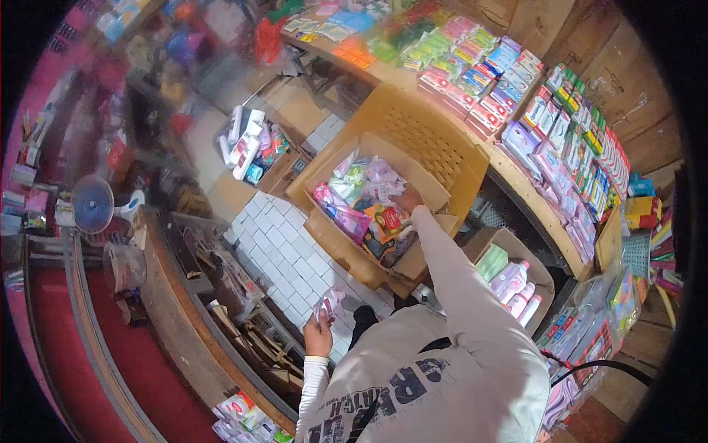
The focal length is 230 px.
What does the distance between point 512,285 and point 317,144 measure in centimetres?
142.7

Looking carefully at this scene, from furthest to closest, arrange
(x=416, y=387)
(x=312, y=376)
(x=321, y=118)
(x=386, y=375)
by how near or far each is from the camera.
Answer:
(x=321, y=118)
(x=312, y=376)
(x=386, y=375)
(x=416, y=387)

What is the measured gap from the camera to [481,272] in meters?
0.51

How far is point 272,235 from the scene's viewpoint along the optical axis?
148.7 cm

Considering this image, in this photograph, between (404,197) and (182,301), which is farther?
(182,301)

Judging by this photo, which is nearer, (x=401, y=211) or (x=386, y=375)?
(x=386, y=375)

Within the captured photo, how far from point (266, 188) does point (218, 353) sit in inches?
26.24

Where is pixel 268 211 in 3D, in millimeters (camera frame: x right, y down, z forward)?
(-535, -69, 1525)

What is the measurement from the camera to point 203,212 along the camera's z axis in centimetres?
149.8

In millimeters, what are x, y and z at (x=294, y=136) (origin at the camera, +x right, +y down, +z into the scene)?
(-371, -626, 1561)

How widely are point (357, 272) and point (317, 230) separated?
0.857 ft

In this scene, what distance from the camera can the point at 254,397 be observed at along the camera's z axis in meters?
0.61

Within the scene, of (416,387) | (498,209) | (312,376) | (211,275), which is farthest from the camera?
(498,209)

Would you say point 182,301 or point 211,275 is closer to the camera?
point 182,301

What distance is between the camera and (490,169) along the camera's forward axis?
0.57 m

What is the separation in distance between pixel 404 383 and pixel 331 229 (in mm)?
790

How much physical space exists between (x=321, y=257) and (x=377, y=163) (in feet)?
2.66

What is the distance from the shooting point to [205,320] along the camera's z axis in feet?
2.42

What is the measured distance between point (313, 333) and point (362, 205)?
1.504ft

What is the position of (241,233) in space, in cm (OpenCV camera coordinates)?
(-75.9, 9.1, 153.8)

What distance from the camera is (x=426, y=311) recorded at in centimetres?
59.0

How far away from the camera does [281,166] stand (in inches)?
30.16

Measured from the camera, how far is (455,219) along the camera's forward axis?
675 millimetres
